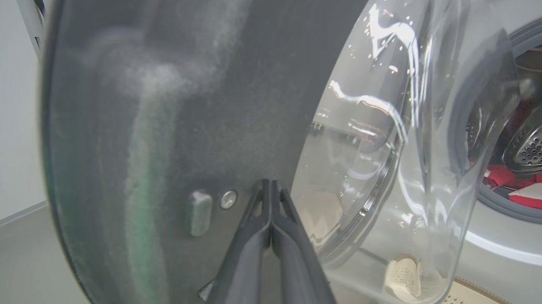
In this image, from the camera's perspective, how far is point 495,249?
40.3 cm

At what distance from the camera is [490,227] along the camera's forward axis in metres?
0.402

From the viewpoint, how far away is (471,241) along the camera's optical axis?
0.422 meters

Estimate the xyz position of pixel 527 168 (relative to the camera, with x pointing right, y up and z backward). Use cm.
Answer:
(44.1, -2.7, -37.3)

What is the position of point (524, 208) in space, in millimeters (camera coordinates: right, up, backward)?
(436, -97, -371)

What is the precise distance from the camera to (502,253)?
1.302 ft

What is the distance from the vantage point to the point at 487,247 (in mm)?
409

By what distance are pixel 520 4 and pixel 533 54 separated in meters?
0.075

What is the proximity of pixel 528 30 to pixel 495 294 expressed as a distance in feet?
1.545

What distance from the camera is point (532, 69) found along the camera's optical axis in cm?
32.5

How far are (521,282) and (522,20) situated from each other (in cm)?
45.5

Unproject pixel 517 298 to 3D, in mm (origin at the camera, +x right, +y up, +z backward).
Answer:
(468, -277, -394)

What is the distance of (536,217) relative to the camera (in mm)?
361

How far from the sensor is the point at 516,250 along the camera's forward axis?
384mm

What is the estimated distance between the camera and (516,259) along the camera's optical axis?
1.271 ft
